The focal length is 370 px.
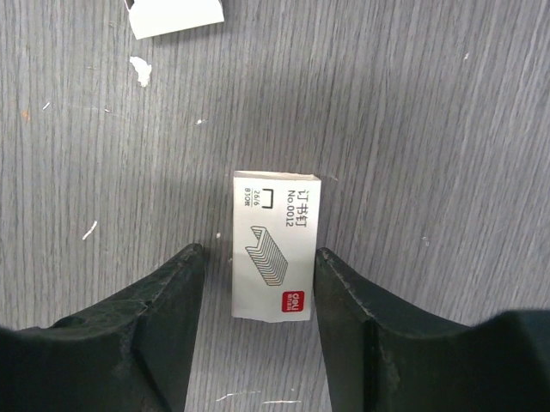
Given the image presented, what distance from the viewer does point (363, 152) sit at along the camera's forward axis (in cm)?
14.5

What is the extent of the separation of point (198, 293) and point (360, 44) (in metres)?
0.108

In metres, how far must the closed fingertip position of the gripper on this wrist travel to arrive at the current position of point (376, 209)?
0.052

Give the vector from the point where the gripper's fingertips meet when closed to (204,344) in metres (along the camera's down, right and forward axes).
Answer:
(0.041, -0.024, 0.011)

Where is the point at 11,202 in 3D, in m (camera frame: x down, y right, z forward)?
(-0.001, -0.102, 0.140)

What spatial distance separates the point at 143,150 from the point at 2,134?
0.170 ft

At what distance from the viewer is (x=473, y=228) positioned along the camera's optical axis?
156 mm

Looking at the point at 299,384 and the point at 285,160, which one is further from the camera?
the point at 299,384

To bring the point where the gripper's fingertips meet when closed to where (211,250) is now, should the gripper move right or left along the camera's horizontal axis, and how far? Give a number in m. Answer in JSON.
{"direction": "left", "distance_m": 0.018}

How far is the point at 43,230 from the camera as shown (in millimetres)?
143

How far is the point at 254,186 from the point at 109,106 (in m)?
0.062

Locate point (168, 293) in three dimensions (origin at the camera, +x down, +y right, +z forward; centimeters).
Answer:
(2.3, -2.7, 9.4)

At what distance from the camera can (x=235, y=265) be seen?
0.132m

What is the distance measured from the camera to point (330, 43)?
13.5 cm

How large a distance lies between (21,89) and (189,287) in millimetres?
94

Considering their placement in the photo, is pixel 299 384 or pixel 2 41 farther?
pixel 299 384

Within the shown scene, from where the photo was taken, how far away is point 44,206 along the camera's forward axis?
0.462 ft

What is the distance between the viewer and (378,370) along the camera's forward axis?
6.6 centimetres

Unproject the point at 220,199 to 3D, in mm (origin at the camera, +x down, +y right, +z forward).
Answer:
(-2, -21, 145)

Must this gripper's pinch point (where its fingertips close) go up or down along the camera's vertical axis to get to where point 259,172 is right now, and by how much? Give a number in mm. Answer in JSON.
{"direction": "up", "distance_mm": 33}

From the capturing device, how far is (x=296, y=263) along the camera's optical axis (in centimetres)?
13.3

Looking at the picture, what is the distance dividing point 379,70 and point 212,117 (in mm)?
64

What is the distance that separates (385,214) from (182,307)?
3.47 inches

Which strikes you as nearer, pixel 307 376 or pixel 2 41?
pixel 2 41

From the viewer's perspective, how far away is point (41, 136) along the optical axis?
135 mm
